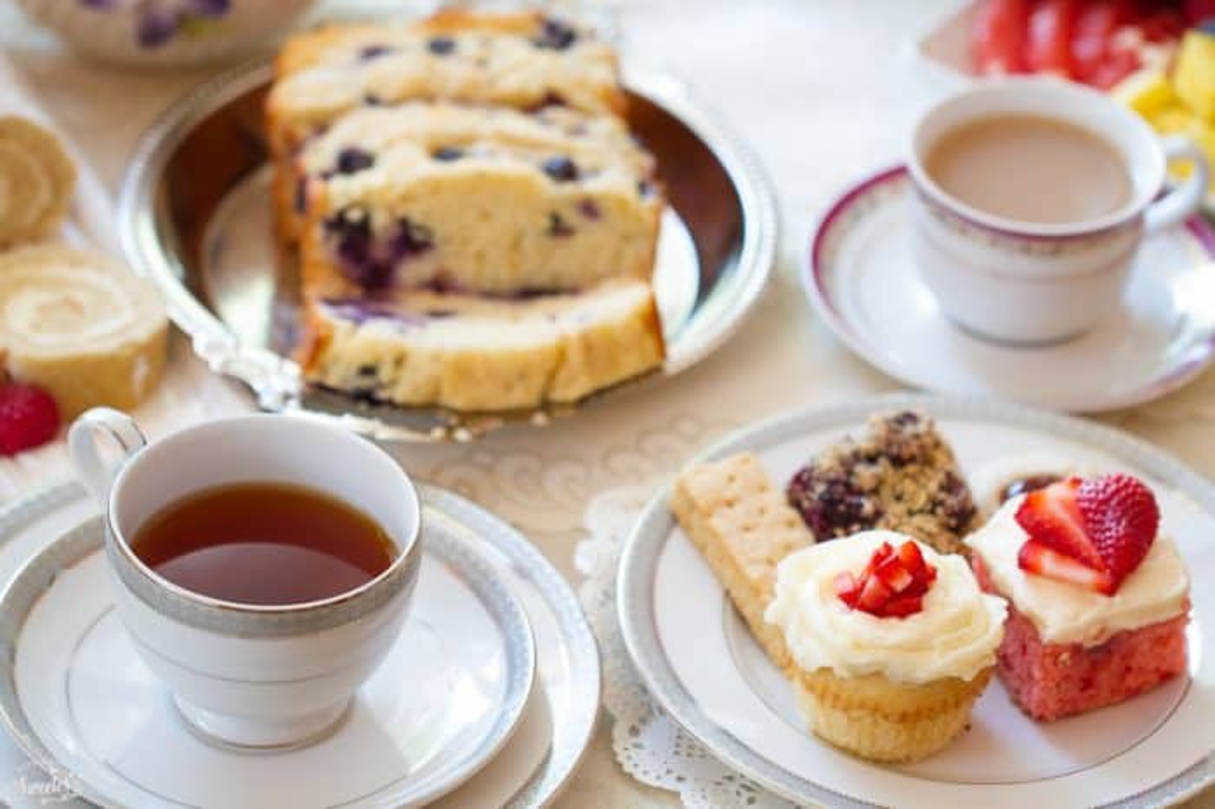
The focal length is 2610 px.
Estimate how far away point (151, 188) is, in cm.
91.1
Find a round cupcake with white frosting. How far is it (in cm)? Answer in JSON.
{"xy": [886, 643], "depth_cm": 69.2}
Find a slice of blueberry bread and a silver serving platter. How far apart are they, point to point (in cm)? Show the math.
Slice of blueberry bread: pixel (474, 202), depth ≈ 88.2 cm
Silver serving platter: pixel (254, 287), depth ≈ 90.1 cm
Difference across the image ≈ 8.2 cm
Depth difference = 90.1 - 88.2 = 1.9 cm
Total distance = √(difference across the image² + depth difference²) = √(8.2² + 1.9²) = 8.4 cm
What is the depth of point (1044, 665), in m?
0.723
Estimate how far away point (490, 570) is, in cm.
74.0
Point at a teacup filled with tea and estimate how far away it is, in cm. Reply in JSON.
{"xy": [256, 565], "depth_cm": 68.0}
